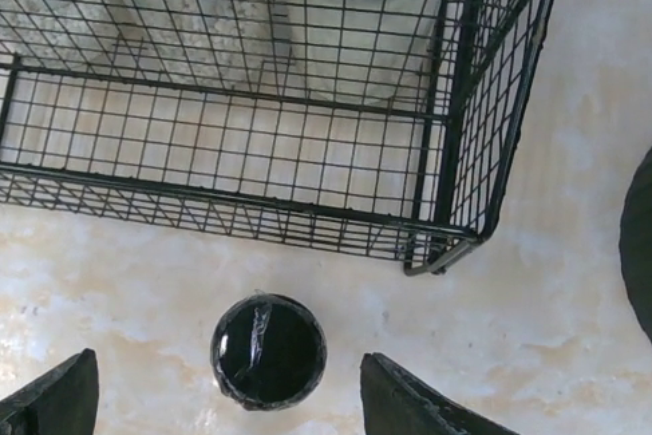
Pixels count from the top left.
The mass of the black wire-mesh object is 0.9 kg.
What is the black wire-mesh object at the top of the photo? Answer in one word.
Basket
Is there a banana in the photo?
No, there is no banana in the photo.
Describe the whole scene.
A black wire-mesh container with some pale items in it sits on a mottled cream surface. A round, shiny black object lies in front of it, between two dark gripper fingers at the bottom edge. Part of another dark, curved object shows at the right edge.
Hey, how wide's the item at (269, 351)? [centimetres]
about 4.0 centimeters
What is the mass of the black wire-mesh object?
The mass of the black wire-mesh object is 0.9 kg.
